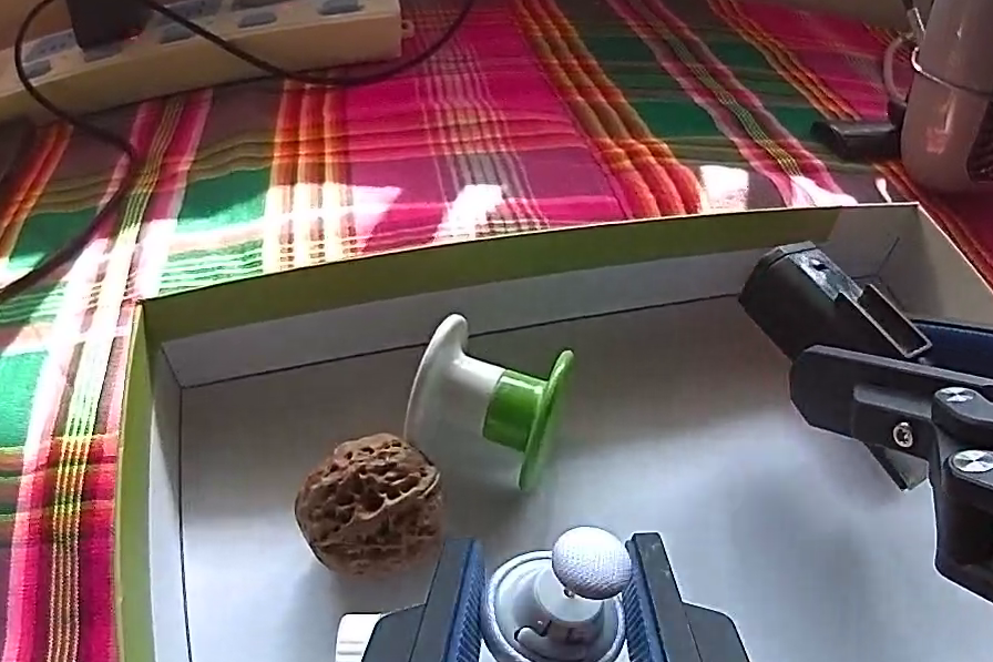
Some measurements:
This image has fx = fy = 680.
(1) If the gripper fingers can only open to 0.08 m, is the walnut narrow enough to fit between them?
Solution: Yes
(2) Seen from the camera, does the walnut have to move closer or farther to get over to the power strip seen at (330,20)?
Solution: Farther
(3) Is the walnut down or up from the power strip as it appears in the image?
Solution: Down
